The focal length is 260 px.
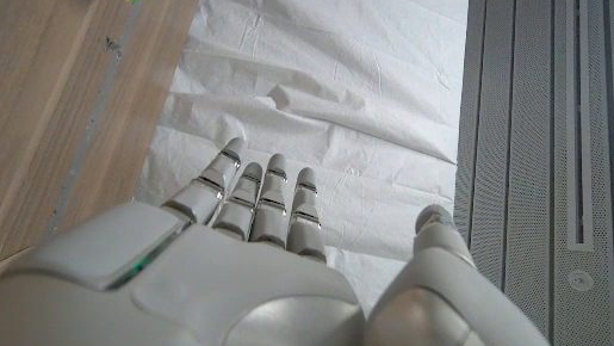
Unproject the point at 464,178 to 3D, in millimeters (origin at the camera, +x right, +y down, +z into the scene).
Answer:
(971, 32, 1618)

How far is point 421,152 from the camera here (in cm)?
83.1

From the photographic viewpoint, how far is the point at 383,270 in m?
0.726

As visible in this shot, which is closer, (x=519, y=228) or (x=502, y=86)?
(x=519, y=228)

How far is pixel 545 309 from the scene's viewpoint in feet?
3.560

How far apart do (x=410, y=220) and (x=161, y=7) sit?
2.438 ft

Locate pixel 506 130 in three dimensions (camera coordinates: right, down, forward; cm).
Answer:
(110.8, -21.6, 146.3)

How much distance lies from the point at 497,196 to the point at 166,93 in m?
1.580

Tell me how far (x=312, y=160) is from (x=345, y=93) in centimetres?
19.5

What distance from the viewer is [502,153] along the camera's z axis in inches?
56.83

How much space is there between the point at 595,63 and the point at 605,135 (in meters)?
0.324

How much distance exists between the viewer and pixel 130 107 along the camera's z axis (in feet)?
1.404

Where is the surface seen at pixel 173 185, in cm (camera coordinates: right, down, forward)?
(-29.4, 2.6, 58.6)

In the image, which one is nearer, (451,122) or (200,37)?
(200,37)

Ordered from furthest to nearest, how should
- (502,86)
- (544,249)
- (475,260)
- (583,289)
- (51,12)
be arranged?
(502,86)
(475,260)
(544,249)
(583,289)
(51,12)

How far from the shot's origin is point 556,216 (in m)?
1.142

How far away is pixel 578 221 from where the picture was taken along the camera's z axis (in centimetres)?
107.1

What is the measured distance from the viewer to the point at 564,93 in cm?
124.7

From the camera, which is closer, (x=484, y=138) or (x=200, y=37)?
(x=200, y=37)

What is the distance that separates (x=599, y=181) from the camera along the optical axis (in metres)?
1.048

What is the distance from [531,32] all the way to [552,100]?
18.11 inches

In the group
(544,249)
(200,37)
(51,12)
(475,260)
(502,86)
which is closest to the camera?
(51,12)

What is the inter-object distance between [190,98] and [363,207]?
508 mm
